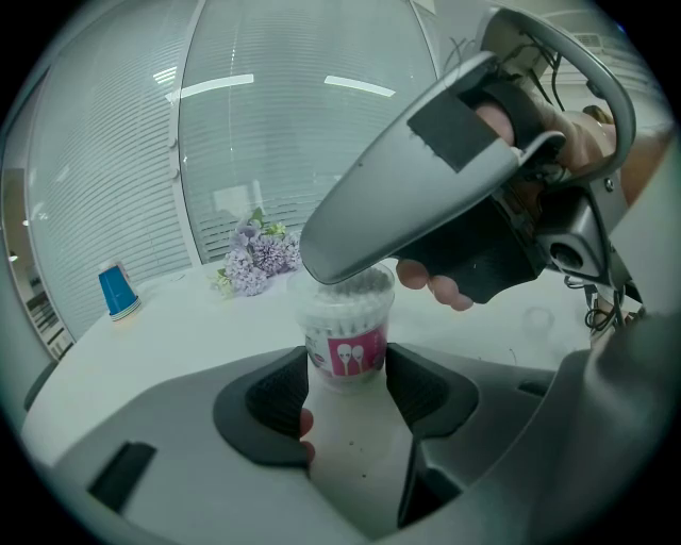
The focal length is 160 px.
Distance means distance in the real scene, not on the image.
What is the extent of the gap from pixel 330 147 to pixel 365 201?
0.54 m

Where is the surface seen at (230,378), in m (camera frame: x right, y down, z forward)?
(-0.034, 0.033, 0.038)

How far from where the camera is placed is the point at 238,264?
0.20 meters

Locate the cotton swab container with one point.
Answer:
(346, 342)

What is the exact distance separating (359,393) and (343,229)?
102 mm

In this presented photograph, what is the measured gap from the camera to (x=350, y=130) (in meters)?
0.44

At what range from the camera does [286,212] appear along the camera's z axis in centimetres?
47.1

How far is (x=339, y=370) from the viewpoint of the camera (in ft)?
0.20

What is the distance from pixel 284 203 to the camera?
0.46 m

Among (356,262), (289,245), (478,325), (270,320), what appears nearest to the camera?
(356,262)

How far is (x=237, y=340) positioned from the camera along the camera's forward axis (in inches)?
5.64

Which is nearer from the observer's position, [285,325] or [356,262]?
[356,262]

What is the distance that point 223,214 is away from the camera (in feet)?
1.31

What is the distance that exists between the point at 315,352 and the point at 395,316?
0.391 feet

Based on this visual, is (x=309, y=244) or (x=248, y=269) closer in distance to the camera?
(x=309, y=244)

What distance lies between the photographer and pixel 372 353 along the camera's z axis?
60mm

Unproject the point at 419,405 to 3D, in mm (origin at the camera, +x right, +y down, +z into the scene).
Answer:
(28, 49, 45)

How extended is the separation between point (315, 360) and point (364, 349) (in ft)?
0.08
